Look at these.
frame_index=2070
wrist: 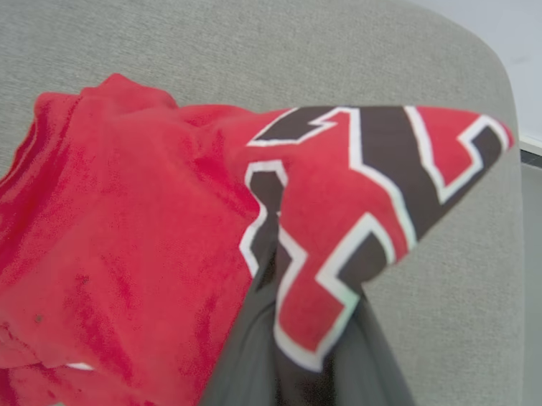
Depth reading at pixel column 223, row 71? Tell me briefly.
About 25.5 cm from the camera.
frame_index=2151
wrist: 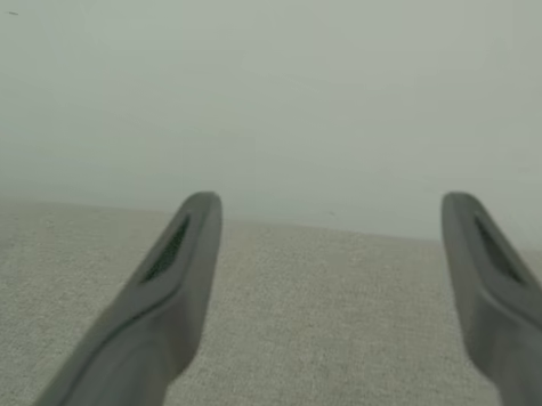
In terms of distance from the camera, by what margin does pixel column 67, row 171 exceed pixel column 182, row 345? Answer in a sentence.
That's about 66.0 cm.
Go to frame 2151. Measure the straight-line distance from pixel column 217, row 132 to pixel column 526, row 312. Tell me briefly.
Close to 60.3 cm.
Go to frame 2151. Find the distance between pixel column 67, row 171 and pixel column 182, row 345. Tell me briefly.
Estimated: 70.8 cm.
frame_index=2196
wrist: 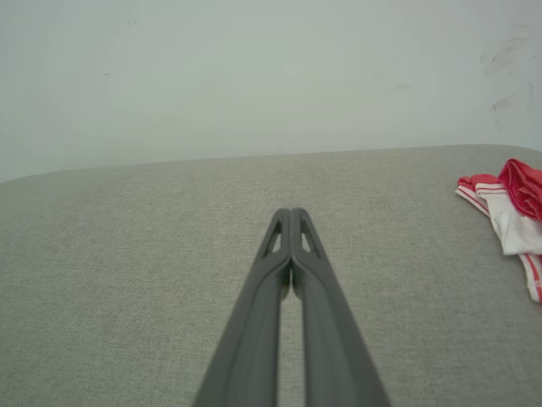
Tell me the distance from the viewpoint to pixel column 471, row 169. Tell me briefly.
Approximately 35.2 cm.
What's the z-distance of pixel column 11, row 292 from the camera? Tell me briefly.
Around 27.3 cm.
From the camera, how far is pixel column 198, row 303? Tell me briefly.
Close to 22.9 cm.
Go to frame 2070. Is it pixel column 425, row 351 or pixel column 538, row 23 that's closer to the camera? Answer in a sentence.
Pixel column 425, row 351 is closer.
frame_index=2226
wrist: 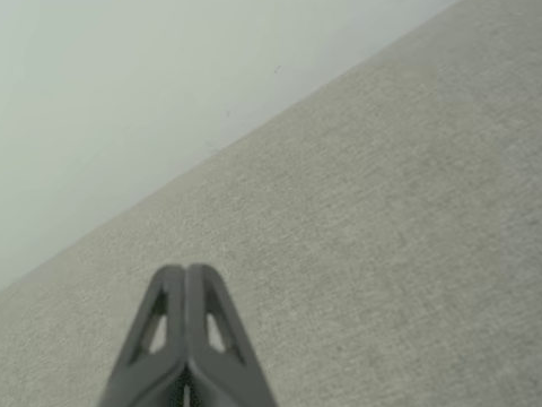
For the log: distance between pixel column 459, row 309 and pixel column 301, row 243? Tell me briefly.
Just about 9.7 cm.
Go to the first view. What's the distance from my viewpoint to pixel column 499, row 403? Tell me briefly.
Somewhere near 21.9 cm.
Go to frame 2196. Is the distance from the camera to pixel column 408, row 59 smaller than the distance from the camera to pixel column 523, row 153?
No.
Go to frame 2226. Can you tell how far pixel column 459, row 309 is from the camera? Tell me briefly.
Around 21.8 cm.
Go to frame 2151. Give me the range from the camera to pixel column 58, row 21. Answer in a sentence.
Pixel column 58, row 21 sits about 66.8 cm away.
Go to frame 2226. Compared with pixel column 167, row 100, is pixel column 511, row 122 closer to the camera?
Yes.
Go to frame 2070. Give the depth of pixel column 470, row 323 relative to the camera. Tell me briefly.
Around 23.1 cm.
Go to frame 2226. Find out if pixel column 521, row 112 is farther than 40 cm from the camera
No.
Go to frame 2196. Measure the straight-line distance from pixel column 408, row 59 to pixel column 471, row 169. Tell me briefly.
Looks like 29.7 cm.
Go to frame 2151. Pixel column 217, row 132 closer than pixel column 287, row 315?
No.
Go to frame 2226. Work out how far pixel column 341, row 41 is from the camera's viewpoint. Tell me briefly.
Approximately 61.8 cm.
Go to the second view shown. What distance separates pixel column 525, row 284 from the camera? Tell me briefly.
8.1 cm, roughly.
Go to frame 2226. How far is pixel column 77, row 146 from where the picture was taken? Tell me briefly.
Maybe 64.2 cm.
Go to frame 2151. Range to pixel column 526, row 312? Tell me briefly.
Estimated at 7.6 cm.
